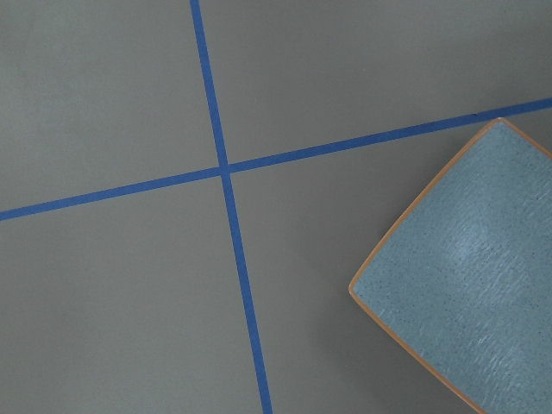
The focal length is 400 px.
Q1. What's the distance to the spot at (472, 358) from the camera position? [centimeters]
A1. ~34.5 cm

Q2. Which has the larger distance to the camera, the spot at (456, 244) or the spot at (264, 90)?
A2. the spot at (264, 90)

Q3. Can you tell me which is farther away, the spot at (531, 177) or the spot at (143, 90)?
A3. the spot at (143, 90)

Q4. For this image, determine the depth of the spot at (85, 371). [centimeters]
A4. ~43.9 cm

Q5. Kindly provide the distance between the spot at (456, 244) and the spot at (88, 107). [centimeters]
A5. ~41.5 cm

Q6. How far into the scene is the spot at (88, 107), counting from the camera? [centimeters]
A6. ~45.7 cm

